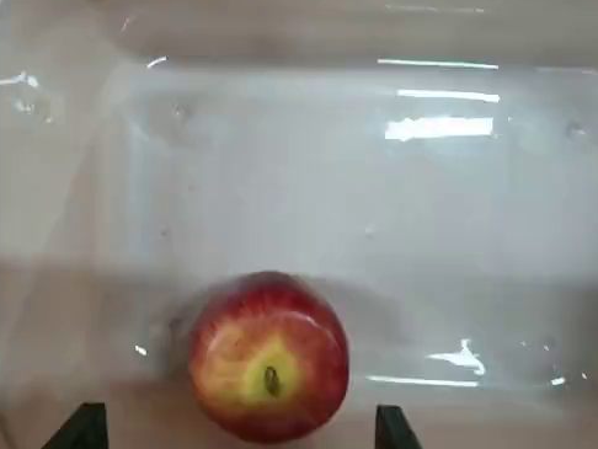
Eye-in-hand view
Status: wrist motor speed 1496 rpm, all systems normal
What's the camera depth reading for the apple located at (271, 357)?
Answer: About 197 millimeters
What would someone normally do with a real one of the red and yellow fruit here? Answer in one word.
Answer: Eating
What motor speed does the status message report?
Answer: The wrist motor speed is reported as 1496 rpm.
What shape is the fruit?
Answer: Round, like a ball
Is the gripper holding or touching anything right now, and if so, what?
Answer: Nothing, it looks empty
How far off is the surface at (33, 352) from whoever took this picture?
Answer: About 228 millimeters
